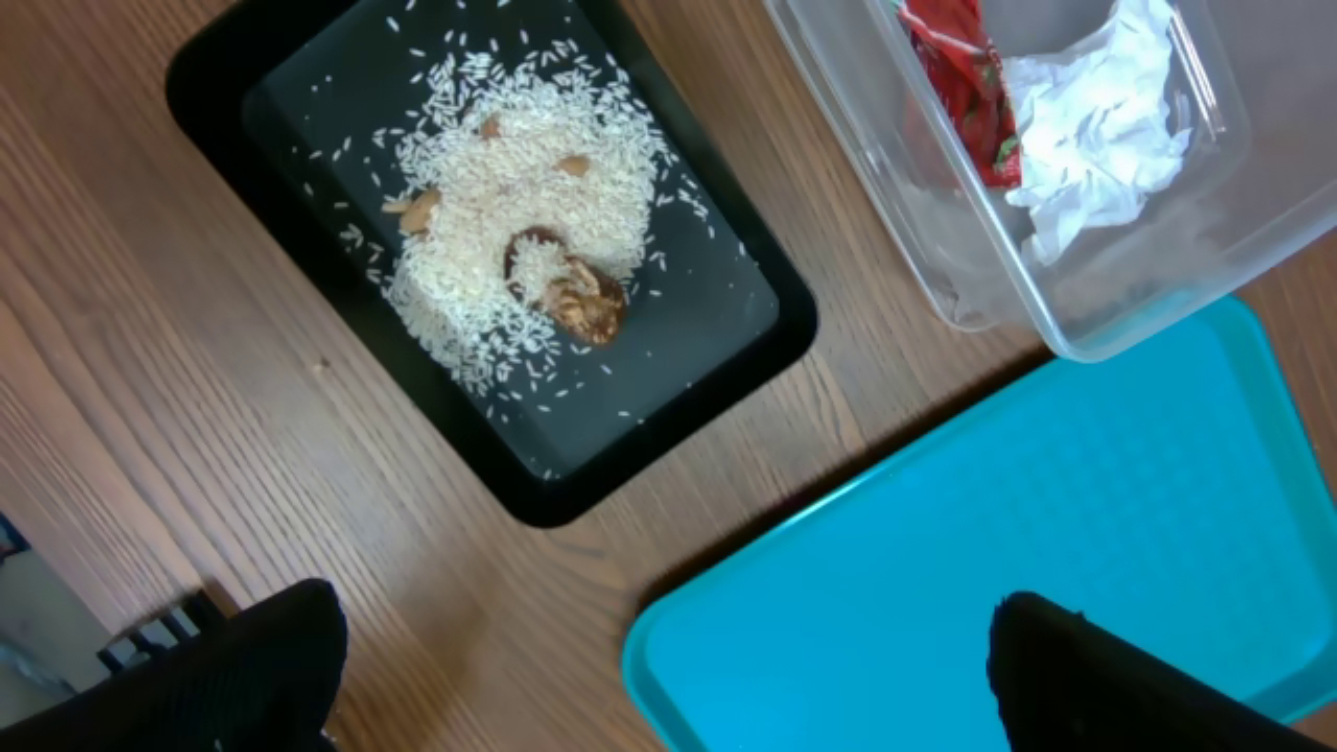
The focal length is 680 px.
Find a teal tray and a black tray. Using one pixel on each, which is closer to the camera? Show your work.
Teal tray: pixel (1116, 491), depth ≈ 40.6 cm
Black tray: pixel (289, 80), depth ≈ 32.0 cm
Depths: 32.0 < 40.6
Closer to the camera: black tray
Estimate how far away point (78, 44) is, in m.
0.311
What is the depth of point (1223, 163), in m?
0.352
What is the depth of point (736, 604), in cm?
40.1
